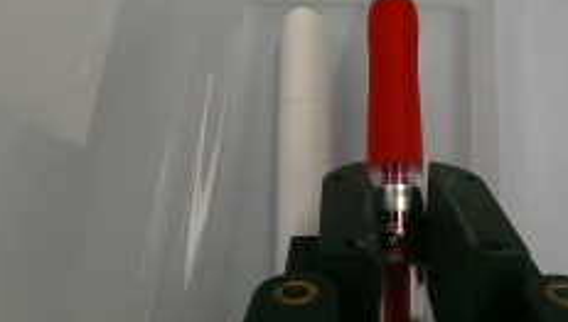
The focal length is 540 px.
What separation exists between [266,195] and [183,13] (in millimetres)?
56

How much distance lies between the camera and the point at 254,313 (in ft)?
0.216

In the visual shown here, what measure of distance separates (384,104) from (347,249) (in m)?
0.032

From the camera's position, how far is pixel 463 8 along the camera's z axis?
0.151 metres

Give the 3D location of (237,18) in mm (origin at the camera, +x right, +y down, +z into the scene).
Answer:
(-13, -42, 162)

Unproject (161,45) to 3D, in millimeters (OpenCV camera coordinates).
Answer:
(-32, -30, 147)

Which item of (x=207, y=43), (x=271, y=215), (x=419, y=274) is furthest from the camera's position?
(x=207, y=43)

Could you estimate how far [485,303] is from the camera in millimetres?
68

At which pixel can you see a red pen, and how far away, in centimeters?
(394, 87), 9.3 centimeters

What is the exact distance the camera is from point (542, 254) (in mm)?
124

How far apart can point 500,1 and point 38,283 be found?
147 mm

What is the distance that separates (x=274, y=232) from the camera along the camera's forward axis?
138 mm

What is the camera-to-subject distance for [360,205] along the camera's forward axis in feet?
0.270

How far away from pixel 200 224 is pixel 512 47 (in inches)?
3.88

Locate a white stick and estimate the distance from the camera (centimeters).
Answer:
(303, 124), 13.5 centimeters

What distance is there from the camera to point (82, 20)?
0.117 m

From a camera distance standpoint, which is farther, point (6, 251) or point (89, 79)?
point (6, 251)

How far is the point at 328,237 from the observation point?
7.5 cm

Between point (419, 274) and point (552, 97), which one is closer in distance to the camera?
point (419, 274)
